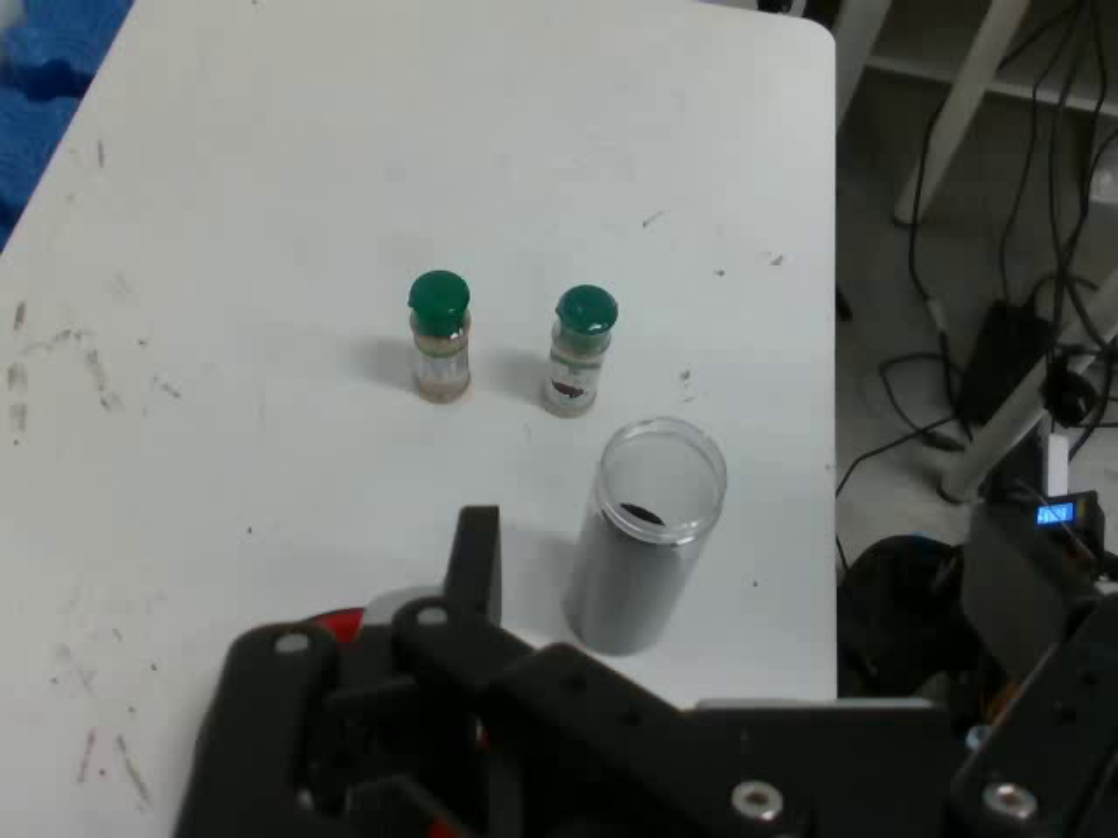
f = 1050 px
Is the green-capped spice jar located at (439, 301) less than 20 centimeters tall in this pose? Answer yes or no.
Yes.
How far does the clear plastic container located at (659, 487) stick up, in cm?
I'd say 17.5 centimeters.
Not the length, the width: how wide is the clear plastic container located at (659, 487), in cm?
Looks like 5.9 centimeters.
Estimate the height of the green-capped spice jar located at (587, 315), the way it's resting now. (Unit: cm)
It stands 10.3 centimeters high.
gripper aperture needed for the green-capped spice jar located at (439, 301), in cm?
roughly 3.3 centimeters
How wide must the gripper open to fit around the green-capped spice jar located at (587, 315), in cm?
Close to 3.3 centimeters.
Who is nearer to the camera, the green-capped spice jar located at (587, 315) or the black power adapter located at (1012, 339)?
Looks like the green-capped spice jar.
